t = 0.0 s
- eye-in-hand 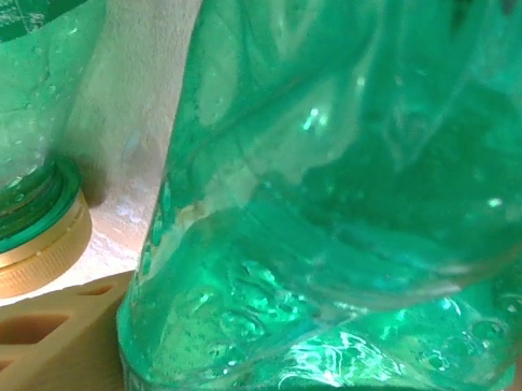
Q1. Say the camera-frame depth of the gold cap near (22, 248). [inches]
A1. 3.5 inches

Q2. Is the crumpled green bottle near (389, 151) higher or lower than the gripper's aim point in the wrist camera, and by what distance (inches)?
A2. 1.5 inches up

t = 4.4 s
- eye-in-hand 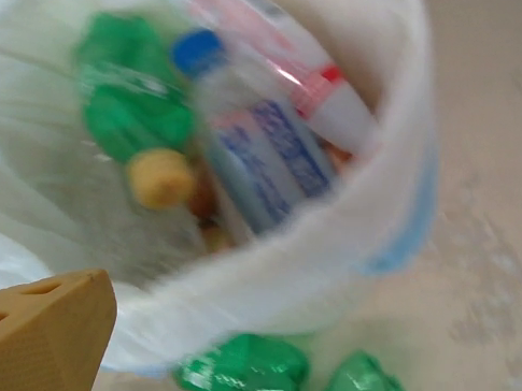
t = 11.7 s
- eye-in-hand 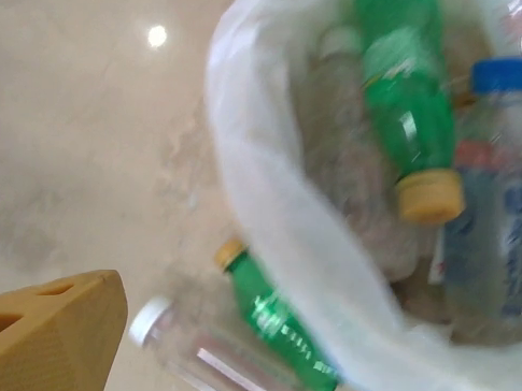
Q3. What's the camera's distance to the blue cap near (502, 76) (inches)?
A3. 9.3 inches

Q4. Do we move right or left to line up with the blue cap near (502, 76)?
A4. right

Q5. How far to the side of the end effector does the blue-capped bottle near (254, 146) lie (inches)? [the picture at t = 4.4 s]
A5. 1.6 inches left

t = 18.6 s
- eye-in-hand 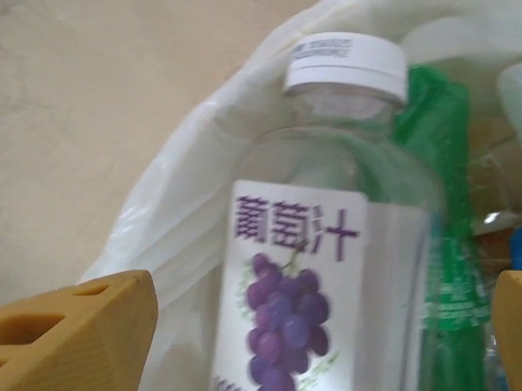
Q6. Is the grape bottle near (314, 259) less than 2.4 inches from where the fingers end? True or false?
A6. true

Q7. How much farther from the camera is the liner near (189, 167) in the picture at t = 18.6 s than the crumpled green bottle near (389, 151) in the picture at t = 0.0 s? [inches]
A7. 2.4 inches

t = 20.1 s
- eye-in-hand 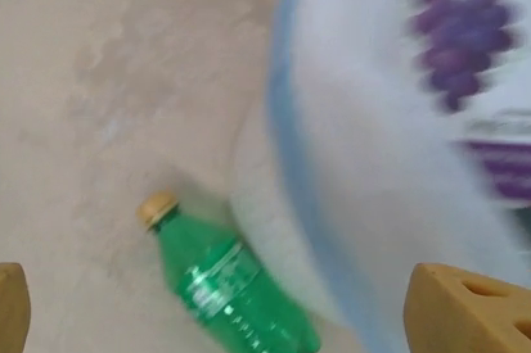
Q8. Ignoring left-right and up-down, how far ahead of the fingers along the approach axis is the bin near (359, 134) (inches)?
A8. 1.8 inches

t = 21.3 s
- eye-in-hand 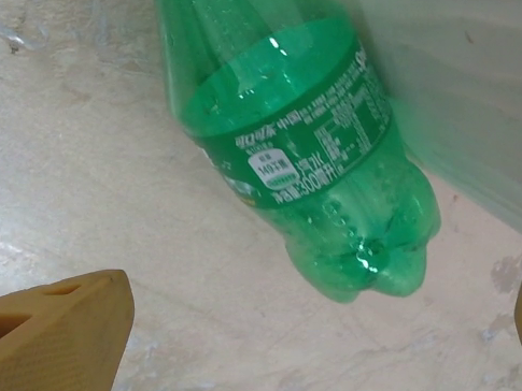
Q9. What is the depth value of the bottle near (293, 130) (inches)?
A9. 4.4 inches

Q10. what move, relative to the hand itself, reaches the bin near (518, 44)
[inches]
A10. 1.5 inches right / 2.0 inches up / 0.6 inches forward

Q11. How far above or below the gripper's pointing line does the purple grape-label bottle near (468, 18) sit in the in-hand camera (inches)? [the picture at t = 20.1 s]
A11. 0.9 inches up

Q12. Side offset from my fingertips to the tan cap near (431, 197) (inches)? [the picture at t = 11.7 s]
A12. 2.0 inches right

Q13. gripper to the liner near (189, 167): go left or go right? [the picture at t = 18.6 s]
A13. left

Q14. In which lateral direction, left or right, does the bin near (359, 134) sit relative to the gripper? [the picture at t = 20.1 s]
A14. right

